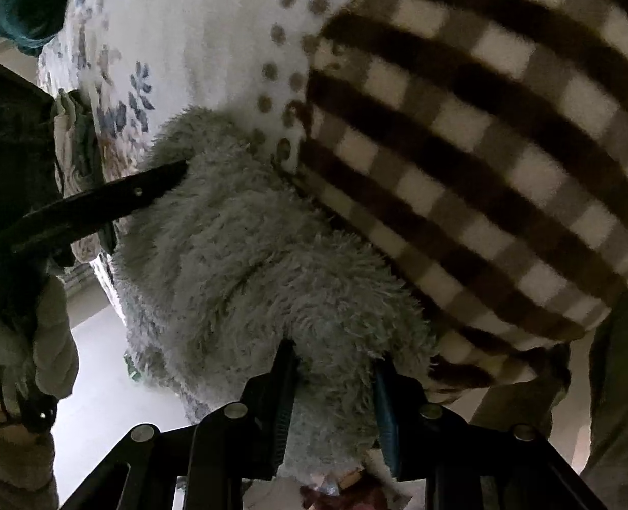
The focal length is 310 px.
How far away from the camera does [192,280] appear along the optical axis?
0.135m

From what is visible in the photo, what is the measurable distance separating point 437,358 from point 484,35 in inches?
5.72

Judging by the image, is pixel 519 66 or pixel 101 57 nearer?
pixel 519 66

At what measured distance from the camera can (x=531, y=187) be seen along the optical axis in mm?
84

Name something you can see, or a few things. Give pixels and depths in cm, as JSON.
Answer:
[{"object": "pants", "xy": [253, 261], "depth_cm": 13.1}]

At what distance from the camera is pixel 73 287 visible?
6.332 feet

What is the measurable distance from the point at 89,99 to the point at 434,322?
544 mm

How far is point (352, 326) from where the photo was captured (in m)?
0.113

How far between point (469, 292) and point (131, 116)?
0.331 m

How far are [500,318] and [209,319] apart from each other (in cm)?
12.6

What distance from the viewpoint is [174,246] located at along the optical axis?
0.469 ft

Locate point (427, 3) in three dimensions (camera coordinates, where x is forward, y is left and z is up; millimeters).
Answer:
(74, -36, 83)

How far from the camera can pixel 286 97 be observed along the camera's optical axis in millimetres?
132

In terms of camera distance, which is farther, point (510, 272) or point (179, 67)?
point (179, 67)

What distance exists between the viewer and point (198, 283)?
0.133 meters

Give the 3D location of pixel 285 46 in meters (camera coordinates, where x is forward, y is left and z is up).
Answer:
(0.119, 0.014, 0.093)

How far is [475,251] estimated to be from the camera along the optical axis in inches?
4.30
